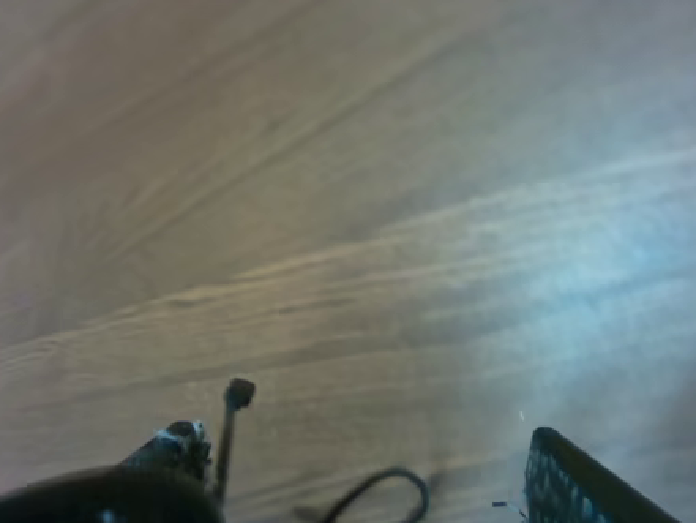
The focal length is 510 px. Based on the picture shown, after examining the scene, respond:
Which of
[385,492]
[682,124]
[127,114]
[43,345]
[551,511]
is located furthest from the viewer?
[43,345]

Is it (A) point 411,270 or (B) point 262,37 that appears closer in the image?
(A) point 411,270

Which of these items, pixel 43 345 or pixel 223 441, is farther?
pixel 43 345

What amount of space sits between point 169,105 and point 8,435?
42.3cm

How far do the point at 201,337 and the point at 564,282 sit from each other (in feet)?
1.010

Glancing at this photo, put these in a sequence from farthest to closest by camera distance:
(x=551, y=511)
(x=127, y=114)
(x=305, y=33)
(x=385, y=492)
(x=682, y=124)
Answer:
1. (x=127, y=114)
2. (x=305, y=33)
3. (x=385, y=492)
4. (x=682, y=124)
5. (x=551, y=511)

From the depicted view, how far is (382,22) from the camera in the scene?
39.3 centimetres

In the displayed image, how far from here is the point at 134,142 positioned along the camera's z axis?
0.536 m

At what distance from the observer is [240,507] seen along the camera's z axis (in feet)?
1.373

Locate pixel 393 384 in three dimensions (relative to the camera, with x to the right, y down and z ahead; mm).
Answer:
(33, 86, 359)

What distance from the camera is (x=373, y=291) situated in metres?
0.374

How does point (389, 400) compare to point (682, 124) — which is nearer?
point (682, 124)

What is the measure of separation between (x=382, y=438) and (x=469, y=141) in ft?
0.704

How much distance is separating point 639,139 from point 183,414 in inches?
16.34

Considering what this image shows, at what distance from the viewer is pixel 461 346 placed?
0.336 metres

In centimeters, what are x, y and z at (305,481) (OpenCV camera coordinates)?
(-3.2, 16.6, 38.9)

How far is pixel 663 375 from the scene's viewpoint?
273 mm

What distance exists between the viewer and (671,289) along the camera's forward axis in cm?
27.5

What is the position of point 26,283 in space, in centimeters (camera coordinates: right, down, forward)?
(-37.6, 2.6, 61.7)

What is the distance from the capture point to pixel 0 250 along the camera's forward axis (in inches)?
25.81

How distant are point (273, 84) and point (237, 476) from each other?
33.0cm

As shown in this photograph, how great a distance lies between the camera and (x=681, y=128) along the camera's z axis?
0.281 meters

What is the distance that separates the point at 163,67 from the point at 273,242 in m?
0.241
